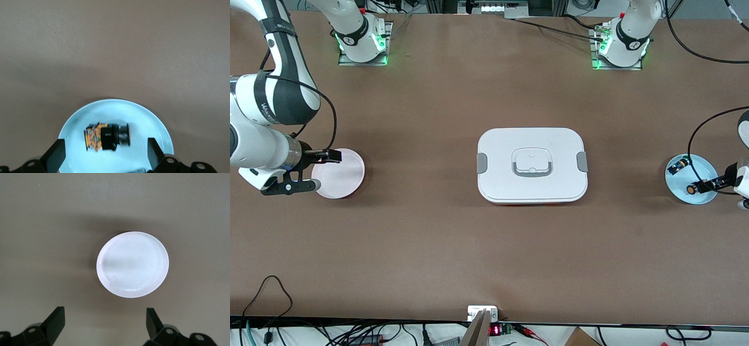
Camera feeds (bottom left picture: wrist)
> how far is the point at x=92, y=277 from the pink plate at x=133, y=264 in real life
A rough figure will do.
Around 116 mm
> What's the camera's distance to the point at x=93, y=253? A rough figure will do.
Around 359 mm
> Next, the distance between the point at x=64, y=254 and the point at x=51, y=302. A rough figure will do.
Around 164 mm
